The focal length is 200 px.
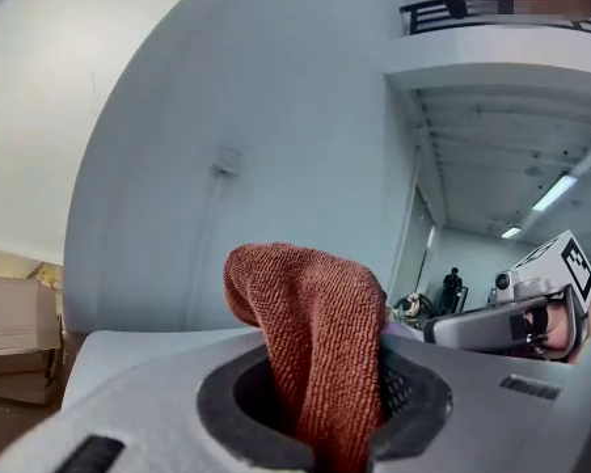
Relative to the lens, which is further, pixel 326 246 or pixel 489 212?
pixel 489 212

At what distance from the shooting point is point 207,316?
2.014ft

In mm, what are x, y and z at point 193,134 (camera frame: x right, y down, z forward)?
(-286, -276, 481)

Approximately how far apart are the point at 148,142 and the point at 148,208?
16.6 cm

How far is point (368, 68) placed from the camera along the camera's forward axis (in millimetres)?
953

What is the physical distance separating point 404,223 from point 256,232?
1.681 meters

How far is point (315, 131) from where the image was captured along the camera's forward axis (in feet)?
2.563

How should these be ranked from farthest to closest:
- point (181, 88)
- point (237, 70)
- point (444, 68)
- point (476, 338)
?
point (444, 68), point (237, 70), point (181, 88), point (476, 338)

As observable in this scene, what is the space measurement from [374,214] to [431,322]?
1291mm

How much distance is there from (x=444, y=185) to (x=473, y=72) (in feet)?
7.927

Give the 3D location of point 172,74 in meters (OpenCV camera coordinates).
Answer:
(-0.336, -0.418, 0.388)

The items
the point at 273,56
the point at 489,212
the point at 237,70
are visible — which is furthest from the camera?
the point at 489,212

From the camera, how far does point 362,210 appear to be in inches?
46.53

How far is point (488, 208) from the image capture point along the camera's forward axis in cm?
267.9

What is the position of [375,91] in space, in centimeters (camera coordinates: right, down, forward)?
(50.6, -96.1, 104.7)

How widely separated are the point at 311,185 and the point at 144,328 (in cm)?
78.1

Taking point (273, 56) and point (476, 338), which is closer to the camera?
point (476, 338)

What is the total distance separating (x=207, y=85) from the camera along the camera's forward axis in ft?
1.517

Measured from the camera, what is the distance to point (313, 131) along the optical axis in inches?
30.52

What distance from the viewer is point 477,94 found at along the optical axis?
970 mm

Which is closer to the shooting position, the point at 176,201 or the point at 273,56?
the point at 176,201

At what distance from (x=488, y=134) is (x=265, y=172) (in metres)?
2.225

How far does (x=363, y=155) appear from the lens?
3.555ft
